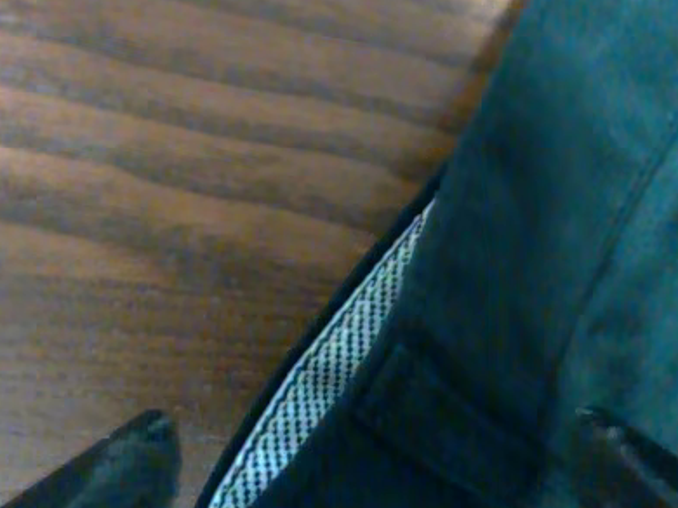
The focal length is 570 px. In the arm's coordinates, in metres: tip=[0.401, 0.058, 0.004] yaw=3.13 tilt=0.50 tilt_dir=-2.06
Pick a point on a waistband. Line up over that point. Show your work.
Waistband: at (319, 395)
Where the gripper would land: (358, 422)
Gap right in the image ~ -0.007 m
Gap up in the image ~ 0.006 m
Image right, in the arm's axes = (cos(yaw), sin(yaw)) = (cos(3.13), sin(3.13)) = (-1.000, 0.012)
Image up, in the arm's axes = (-sin(yaw), cos(yaw)) = (-0.012, -1.000)
Move = gap right * image right + gap up * image up = -0.007 * (-1.000, 0.012) + 0.006 * (-0.012, -1.000) = (0.007, -0.006) m
New position = tip + move = (0.401, 0.058) + (0.007, -0.006) = (0.408, 0.052) m
Distance to move = sqrt(0.007**2 + (-0.006)**2) = 0.009 m
Lined up before moving (within 0.02 m)? 0.009 < 0.02, so yes
